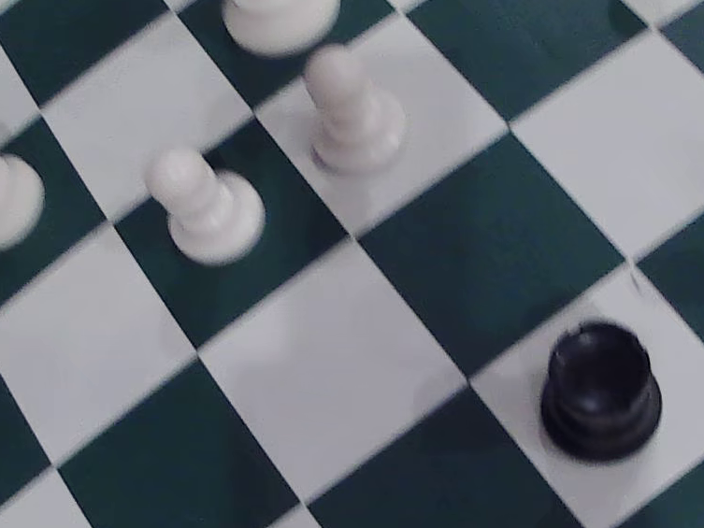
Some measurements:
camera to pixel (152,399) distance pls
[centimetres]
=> 21.5 centimetres
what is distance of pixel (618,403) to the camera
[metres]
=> 0.168 metres
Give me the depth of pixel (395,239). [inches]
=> 8.5 inches
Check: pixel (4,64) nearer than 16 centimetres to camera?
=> no
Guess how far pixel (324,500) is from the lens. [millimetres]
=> 202 millimetres
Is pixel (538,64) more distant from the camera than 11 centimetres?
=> yes
